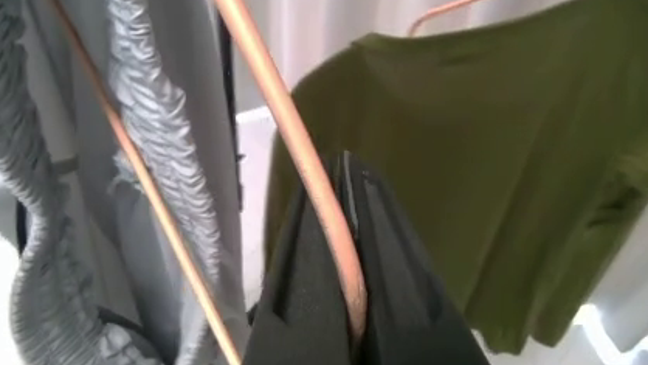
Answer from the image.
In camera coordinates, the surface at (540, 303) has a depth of 71.4 centimeters.
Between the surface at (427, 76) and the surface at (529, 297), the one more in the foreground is the surface at (427, 76).
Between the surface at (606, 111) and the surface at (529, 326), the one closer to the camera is the surface at (606, 111).
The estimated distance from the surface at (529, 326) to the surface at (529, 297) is 7.1 centimeters.
